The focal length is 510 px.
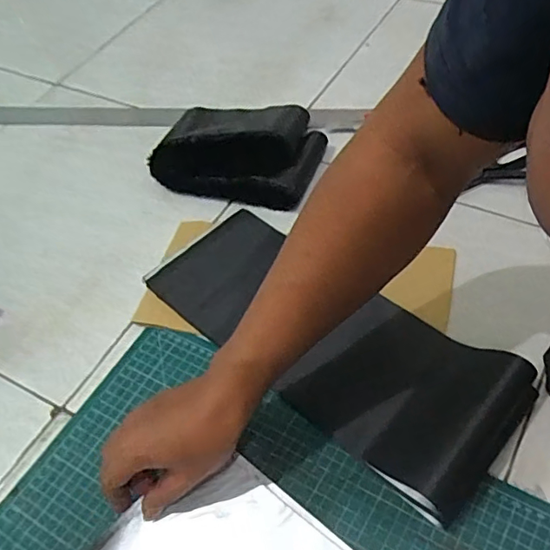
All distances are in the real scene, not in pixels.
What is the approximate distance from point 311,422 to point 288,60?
1.888 ft

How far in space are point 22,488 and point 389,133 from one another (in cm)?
42.7

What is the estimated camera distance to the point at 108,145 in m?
0.736

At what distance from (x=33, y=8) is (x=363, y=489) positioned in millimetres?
982

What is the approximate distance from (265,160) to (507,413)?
384 millimetres

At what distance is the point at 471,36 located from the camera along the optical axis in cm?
24.4

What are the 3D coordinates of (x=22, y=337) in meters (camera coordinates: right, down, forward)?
(-0.257, 0.068, 0.570)

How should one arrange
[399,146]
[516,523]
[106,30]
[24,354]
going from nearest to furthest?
[399,146]
[516,523]
[24,354]
[106,30]

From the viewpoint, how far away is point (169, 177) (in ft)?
2.106

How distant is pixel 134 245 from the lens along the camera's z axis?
0.621 m

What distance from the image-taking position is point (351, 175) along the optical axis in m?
0.333

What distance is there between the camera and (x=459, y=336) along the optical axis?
47.4cm

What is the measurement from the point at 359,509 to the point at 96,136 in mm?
602

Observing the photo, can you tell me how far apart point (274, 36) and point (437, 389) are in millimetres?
646

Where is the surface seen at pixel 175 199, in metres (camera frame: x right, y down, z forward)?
(-0.115, -0.088, 0.653)

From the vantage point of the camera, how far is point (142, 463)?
0.384 meters

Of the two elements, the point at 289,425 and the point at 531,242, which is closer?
the point at 289,425

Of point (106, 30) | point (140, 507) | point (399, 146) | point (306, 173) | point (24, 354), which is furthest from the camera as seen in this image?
point (106, 30)

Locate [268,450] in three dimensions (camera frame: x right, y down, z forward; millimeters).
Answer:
(-5, 155, 442)

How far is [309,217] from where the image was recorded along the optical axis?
35.9 centimetres

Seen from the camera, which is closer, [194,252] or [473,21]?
[473,21]

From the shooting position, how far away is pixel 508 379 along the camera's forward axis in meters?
0.402

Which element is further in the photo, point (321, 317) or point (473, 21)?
point (321, 317)
